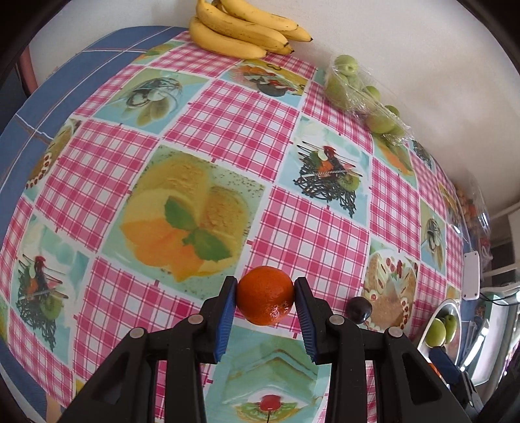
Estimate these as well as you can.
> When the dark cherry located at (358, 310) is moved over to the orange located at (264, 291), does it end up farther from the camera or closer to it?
closer
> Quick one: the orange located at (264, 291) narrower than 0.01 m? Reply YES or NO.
NO
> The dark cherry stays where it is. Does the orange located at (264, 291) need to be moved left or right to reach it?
right
